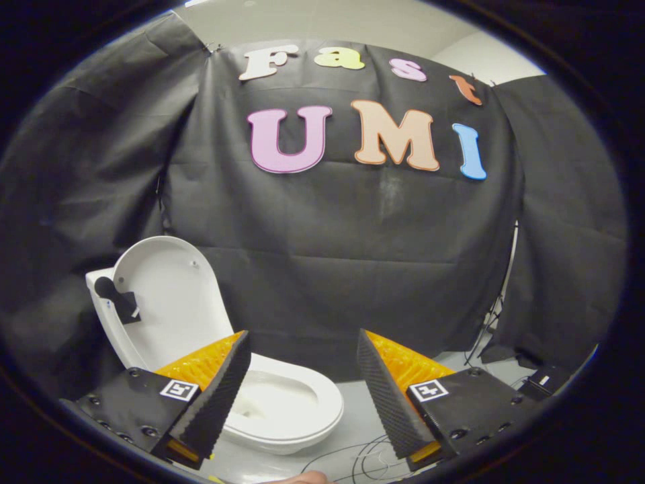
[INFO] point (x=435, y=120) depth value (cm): 66.7
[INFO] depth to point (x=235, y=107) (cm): 69.4
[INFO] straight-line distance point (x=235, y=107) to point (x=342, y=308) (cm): 101.3
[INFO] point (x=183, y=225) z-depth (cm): 72.3
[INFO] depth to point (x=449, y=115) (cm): 66.1
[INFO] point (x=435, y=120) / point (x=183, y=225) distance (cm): 109.9
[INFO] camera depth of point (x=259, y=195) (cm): 73.5
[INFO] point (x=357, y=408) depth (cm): 63.0
